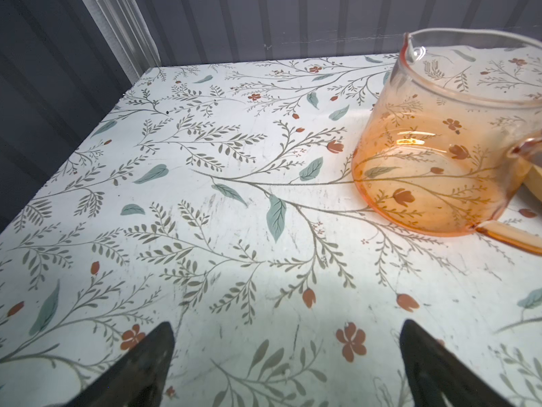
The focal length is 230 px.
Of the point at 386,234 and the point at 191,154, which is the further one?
the point at 191,154

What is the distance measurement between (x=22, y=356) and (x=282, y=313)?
0.519 feet

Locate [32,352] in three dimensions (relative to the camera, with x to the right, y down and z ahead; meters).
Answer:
(-0.143, 0.084, 0.147)

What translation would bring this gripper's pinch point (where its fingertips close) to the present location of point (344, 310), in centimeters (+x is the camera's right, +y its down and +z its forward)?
(3.8, 0.8, 3.8)

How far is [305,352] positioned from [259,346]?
26mm

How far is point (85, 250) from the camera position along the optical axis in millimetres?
186

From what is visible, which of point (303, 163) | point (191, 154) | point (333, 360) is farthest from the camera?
point (191, 154)

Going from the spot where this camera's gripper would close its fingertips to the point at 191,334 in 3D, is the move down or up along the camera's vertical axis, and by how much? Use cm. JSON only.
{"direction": "down", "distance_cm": 2.1}

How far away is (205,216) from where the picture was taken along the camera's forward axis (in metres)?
0.19

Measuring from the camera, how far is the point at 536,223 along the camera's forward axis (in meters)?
0.14

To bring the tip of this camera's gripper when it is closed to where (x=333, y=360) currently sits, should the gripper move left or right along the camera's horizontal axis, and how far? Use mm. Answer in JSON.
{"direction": "right", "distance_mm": 28}

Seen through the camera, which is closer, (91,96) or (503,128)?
(503,128)

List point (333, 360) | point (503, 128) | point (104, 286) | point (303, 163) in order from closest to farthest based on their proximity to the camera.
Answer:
point (503, 128), point (333, 360), point (104, 286), point (303, 163)

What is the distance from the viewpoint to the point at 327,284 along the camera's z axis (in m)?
0.14

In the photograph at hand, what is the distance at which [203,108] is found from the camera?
0.28 m

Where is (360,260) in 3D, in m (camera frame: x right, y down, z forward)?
(0.060, 0.036, 0.147)

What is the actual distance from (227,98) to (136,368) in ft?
0.89

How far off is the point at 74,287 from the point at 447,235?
9.91 inches

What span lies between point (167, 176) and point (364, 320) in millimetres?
196

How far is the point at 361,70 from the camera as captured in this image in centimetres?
28.5

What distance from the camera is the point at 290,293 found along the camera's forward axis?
0.468 ft

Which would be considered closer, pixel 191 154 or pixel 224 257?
pixel 224 257

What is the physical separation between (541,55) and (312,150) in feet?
0.48

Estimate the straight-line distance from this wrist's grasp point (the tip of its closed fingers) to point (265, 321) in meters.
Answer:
0.04

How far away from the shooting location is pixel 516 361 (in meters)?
0.11

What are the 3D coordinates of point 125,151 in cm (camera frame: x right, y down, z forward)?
(-15.3, -5.2, 25.3)

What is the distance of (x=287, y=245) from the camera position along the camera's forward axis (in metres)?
0.16
